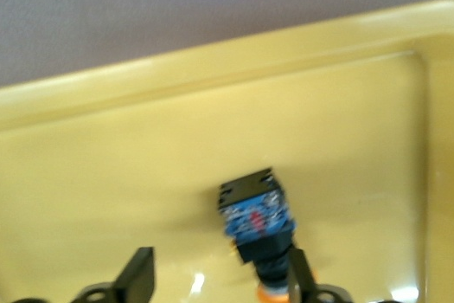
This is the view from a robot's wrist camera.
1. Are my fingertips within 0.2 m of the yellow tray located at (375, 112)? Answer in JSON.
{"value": true}
